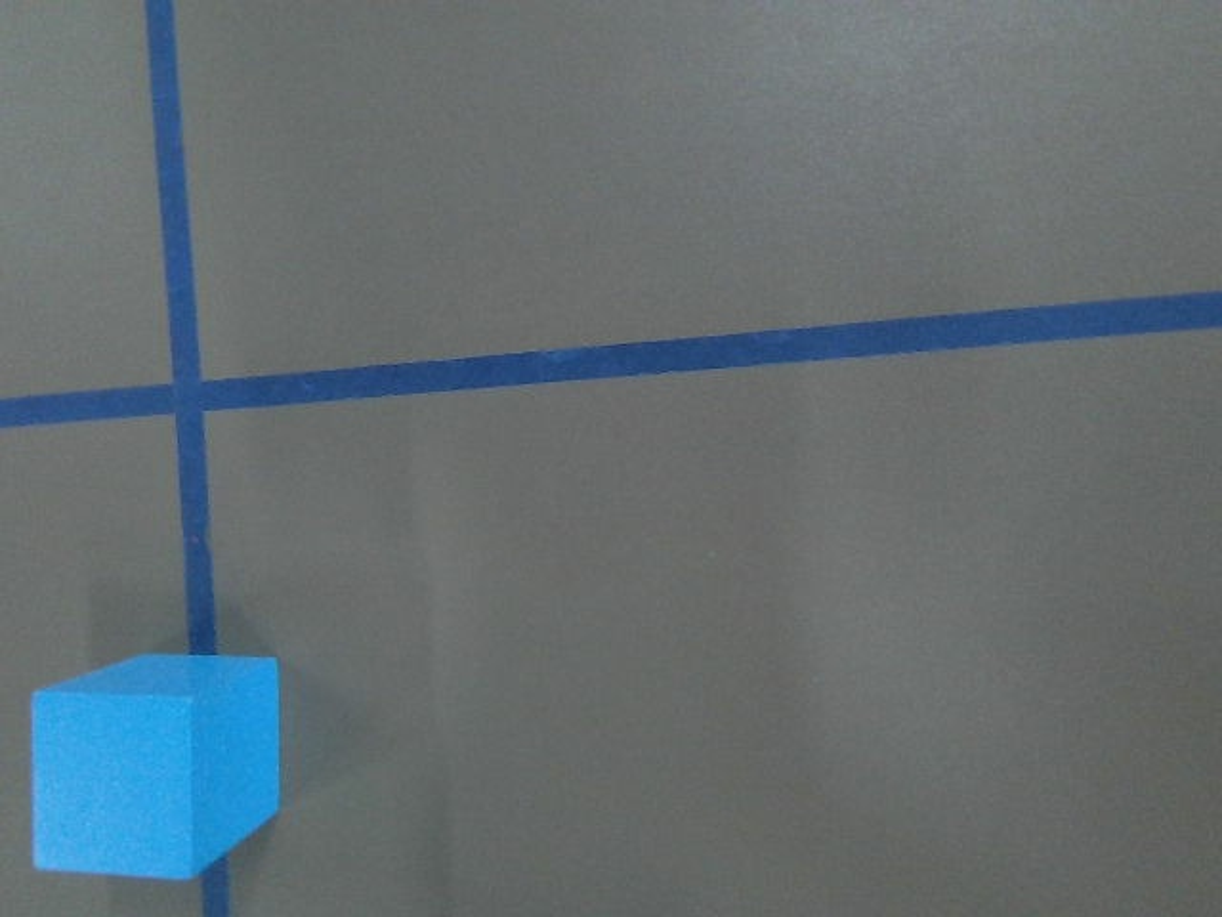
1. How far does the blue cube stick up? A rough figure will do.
about 5 centimeters
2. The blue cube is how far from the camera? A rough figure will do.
about 24 centimeters
